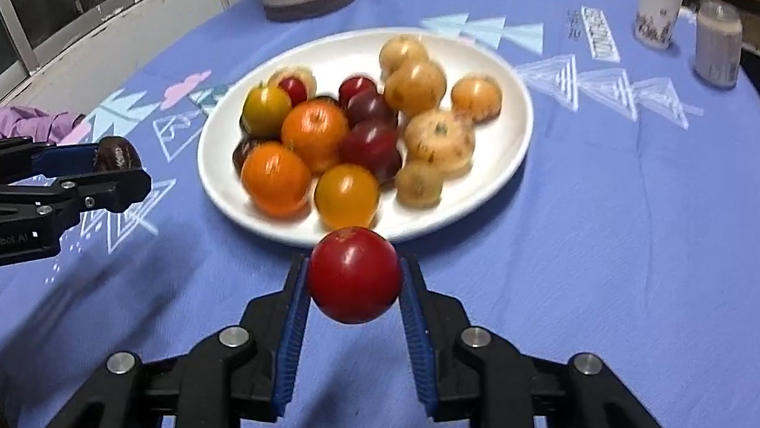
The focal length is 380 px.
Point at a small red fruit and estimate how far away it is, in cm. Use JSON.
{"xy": [354, 274], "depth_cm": 10.4}
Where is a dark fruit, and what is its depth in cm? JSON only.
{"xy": [118, 154], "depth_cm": 17.1}
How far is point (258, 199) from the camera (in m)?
0.23
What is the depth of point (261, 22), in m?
0.58
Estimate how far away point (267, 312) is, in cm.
8.7
